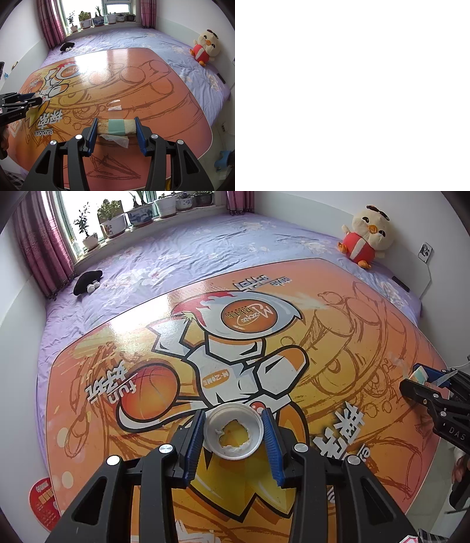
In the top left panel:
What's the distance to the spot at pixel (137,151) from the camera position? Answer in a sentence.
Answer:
The spot at pixel (137,151) lies at roughly 10.0 centimetres from the camera.
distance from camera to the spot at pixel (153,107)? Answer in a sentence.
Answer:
The range from the camera to the spot at pixel (153,107) is 14.0 centimetres.
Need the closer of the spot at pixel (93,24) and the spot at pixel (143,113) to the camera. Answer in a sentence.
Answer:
Weighing the spot at pixel (93,24) against the spot at pixel (143,113) for camera distance, the nearer is the spot at pixel (143,113).
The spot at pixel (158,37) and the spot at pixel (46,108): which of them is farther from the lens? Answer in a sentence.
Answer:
Of the spot at pixel (158,37) and the spot at pixel (46,108), the one with the larger depth is the spot at pixel (158,37).
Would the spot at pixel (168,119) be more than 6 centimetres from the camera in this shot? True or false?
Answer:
True.
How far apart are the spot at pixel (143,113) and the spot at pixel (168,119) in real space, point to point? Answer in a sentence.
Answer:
The Euclidean distance from the spot at pixel (143,113) to the spot at pixel (168,119) measures 4.5 centimetres.
